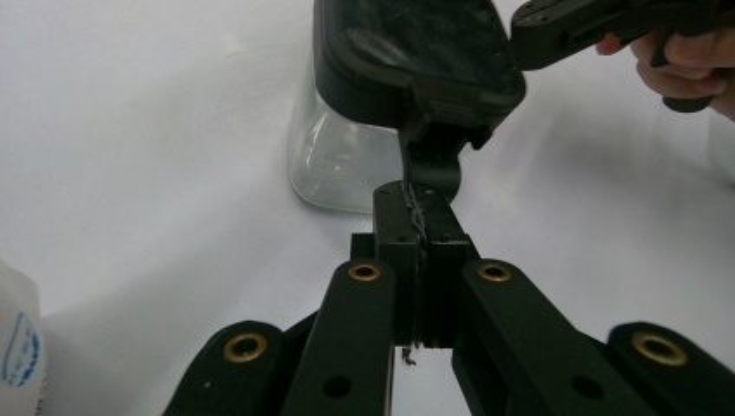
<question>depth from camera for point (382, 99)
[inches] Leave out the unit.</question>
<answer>4.7</answer>
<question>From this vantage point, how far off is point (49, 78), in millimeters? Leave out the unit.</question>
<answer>176</answer>
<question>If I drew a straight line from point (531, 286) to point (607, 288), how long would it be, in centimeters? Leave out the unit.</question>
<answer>18.8</answer>
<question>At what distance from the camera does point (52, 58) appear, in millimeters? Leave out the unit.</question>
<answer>181</answer>
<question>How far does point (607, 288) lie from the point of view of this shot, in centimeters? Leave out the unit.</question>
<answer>21.9</answer>
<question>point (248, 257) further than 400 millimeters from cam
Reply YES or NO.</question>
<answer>NO</answer>
